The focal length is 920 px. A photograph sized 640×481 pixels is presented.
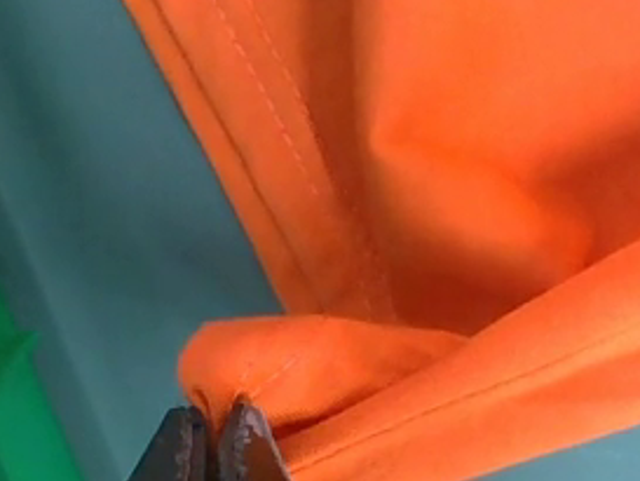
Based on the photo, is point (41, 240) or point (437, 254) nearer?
point (437, 254)

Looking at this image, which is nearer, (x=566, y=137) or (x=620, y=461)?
(x=566, y=137)

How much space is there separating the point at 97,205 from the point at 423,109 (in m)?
0.074

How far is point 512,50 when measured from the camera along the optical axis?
17.1 cm

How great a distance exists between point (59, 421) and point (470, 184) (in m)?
0.115

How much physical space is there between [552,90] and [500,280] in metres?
0.035

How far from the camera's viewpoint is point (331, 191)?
0.184 metres

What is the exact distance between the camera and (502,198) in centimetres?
17.1

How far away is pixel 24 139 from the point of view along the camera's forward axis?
193 mm

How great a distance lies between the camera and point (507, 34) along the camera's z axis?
170 mm

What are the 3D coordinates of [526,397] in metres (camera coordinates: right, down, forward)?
(0.033, 0.026, 0.153)

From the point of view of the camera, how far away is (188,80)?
0.183 meters

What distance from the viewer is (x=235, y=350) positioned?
152mm

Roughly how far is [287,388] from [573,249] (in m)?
0.060

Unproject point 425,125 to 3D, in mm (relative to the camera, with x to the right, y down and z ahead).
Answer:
(18, -20, 171)

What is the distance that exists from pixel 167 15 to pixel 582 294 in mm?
92

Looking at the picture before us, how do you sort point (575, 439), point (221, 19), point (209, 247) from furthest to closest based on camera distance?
point (209, 247), point (221, 19), point (575, 439)

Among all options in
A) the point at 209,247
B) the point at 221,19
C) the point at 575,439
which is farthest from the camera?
the point at 209,247

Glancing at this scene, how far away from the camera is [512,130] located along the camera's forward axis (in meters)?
0.174

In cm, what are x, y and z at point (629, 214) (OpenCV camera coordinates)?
(5.6, -0.4, 17.6)

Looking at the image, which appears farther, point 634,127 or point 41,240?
point 41,240

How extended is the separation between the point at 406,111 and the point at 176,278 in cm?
6.6

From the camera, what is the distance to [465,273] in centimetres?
17.4
